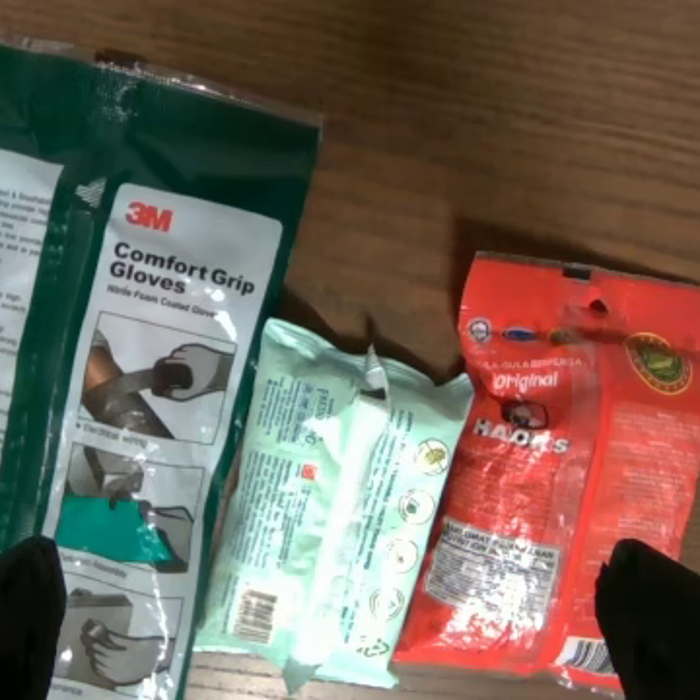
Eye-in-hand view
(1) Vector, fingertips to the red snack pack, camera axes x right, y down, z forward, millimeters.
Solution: (98, -37, 136)
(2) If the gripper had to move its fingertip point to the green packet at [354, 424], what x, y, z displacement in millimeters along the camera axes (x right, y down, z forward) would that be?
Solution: (11, -7, 130)
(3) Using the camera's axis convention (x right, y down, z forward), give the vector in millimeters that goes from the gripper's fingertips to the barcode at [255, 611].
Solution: (-25, 61, 134)
